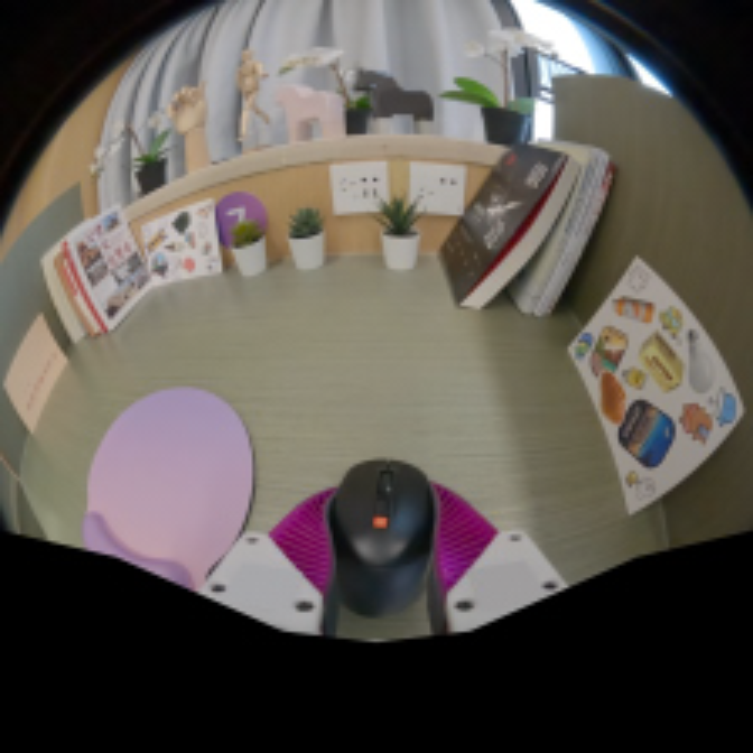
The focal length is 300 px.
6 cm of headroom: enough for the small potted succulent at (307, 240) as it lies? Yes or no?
No.

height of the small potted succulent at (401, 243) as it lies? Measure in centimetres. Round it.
It's 10 cm tall.

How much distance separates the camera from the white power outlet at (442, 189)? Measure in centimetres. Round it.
It's roughly 39 cm from the lens.

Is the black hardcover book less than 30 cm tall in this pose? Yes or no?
Yes.

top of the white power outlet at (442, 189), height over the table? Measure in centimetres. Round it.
It reaches 15 cm.

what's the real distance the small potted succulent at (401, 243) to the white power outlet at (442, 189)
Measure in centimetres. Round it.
Approximately 12 cm.

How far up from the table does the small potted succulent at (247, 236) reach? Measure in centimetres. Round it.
Its top is 9 cm up.

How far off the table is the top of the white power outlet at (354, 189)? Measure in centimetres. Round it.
Its top is 15 cm up.

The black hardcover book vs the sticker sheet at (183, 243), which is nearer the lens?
The black hardcover book is in front.

